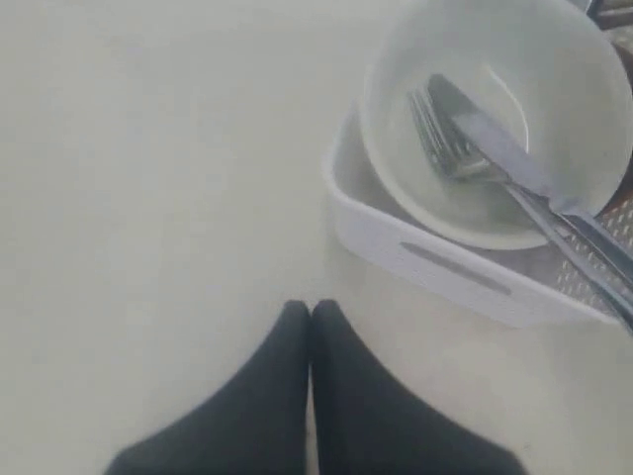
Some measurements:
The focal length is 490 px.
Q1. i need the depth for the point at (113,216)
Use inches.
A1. 12 inches.

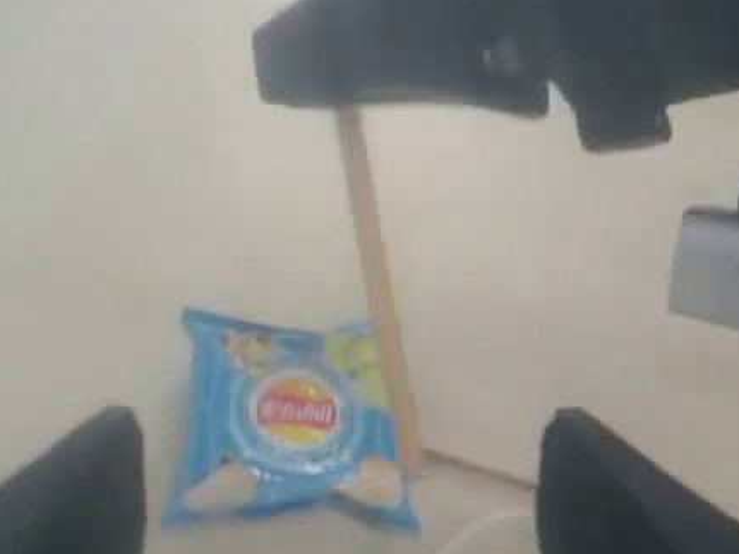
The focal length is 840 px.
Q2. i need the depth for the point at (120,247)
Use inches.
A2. 20 inches.

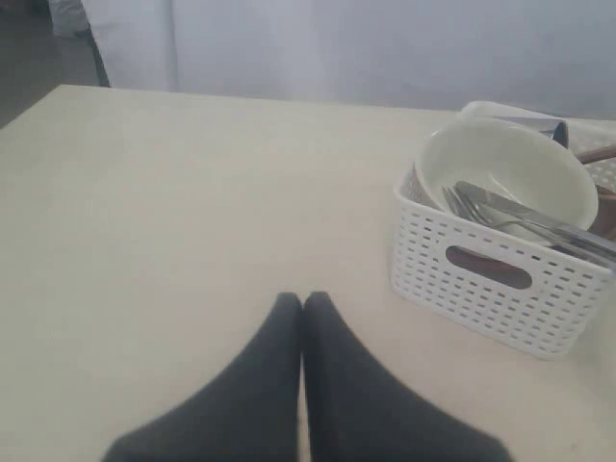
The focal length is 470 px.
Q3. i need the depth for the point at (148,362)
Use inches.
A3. 12 inches.

